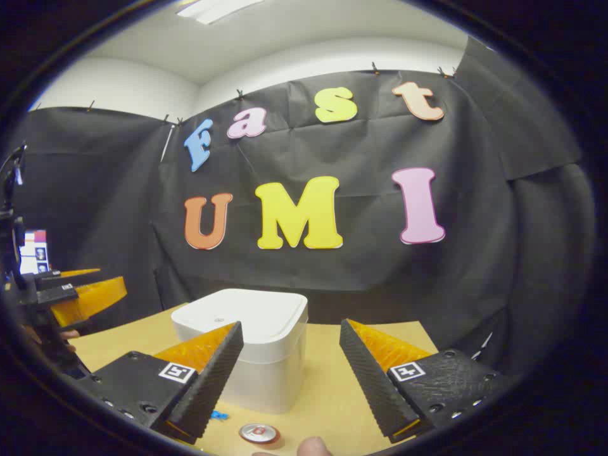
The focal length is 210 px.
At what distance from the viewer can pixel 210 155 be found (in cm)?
94.4

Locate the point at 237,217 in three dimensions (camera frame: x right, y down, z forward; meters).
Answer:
(-0.291, -0.054, 0.853)

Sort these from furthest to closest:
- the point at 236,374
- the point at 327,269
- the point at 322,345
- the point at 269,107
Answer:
the point at 269,107 > the point at 327,269 > the point at 322,345 > the point at 236,374

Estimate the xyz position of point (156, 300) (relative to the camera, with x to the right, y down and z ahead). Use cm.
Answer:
(-88.6, 49.3, 90.1)

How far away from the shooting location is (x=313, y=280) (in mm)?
720

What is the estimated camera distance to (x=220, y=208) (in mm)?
885

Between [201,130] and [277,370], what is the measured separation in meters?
1.345

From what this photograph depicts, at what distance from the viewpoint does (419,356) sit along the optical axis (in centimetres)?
7.5

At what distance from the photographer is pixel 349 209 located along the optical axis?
0.698 metres

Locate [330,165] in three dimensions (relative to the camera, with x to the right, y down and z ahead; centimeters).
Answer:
(10.5, -27.2, 73.6)

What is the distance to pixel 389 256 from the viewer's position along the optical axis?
63.5cm

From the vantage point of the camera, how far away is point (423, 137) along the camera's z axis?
0.598 m

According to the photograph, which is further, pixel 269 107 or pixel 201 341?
pixel 269 107

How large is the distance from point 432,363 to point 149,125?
170.0 centimetres

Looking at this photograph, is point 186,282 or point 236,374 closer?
point 236,374

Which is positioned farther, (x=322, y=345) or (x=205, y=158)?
(x=205, y=158)

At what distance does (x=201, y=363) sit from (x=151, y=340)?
2.467 ft

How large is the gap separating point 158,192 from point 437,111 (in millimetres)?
1576

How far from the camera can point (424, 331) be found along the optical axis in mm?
543

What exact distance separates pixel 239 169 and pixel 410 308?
39.02 inches

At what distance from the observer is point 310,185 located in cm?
75.4

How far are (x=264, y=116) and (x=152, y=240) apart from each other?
3.371 ft

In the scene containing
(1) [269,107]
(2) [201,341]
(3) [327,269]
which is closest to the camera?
(2) [201,341]
